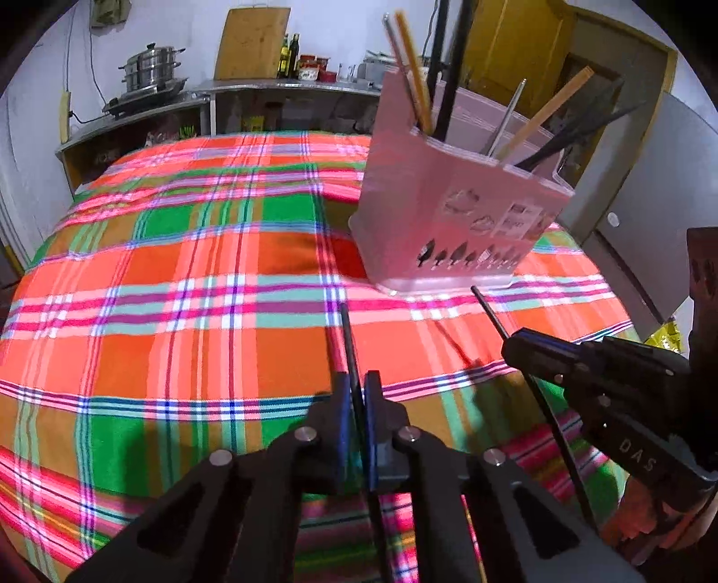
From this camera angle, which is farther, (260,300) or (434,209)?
(260,300)

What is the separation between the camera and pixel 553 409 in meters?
0.154

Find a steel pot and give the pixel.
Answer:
(148,72)

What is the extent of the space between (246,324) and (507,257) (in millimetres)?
202

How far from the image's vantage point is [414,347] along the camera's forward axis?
6.61 inches

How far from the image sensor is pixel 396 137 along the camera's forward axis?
13.9cm

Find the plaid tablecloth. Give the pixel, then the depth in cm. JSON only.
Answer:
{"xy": [179, 292], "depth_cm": 15.5}

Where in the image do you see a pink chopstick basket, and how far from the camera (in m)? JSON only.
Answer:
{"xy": [453, 224], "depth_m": 0.156}

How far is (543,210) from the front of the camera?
0.518 feet

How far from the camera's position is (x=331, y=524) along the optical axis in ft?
0.325

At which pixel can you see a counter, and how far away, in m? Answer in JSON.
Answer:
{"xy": [215, 90], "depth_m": 0.679}

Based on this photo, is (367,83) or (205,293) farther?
(367,83)

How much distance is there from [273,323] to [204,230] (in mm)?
107

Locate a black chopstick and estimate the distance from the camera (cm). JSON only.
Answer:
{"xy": [348, 337], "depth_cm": 15.2}

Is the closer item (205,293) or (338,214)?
(205,293)

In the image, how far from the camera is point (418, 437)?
0.250ft

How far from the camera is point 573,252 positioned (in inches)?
12.19

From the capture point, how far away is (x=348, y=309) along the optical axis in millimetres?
175

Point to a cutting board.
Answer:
[251, 43]

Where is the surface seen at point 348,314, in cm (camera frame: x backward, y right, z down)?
(-17.0, -0.4, 0.4)

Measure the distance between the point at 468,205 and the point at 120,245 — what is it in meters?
0.266

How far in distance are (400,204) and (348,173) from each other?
0.168 m

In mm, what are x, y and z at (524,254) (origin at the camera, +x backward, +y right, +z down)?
(-204, 147, -46)
